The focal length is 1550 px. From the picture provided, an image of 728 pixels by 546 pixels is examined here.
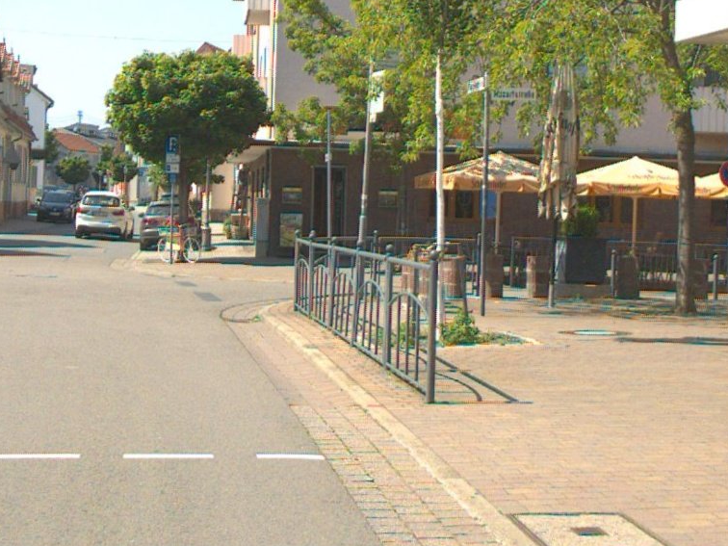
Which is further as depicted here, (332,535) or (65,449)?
(65,449)

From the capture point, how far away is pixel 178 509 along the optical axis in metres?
7.15

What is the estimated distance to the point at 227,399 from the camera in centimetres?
1138

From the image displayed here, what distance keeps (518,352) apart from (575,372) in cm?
171

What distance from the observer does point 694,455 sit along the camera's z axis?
8.92 m

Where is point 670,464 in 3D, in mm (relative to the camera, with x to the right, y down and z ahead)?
(1633, 975, 8610)

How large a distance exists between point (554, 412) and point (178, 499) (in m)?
3.73

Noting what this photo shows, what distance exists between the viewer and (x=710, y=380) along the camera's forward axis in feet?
41.0

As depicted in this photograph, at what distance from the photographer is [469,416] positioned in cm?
1043

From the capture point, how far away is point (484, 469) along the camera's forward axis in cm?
845

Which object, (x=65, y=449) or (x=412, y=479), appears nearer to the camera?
(x=412, y=479)

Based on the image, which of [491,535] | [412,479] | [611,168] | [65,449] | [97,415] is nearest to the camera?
[491,535]

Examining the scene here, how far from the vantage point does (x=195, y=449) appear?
29.2 ft

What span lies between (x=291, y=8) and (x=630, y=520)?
98.4ft

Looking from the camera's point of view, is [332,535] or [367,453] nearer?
[332,535]

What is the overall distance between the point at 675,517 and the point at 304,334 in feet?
31.5

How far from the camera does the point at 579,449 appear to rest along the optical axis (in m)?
9.15

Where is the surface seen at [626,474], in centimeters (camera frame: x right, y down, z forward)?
(137, 100, 842)

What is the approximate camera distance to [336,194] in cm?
4176

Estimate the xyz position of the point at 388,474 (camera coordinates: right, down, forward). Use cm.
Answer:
(12, 102, 837)

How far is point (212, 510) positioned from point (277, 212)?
110 feet

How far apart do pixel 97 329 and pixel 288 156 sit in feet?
76.9

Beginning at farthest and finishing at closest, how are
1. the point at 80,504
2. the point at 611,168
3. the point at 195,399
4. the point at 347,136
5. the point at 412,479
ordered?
the point at 347,136, the point at 611,168, the point at 195,399, the point at 412,479, the point at 80,504
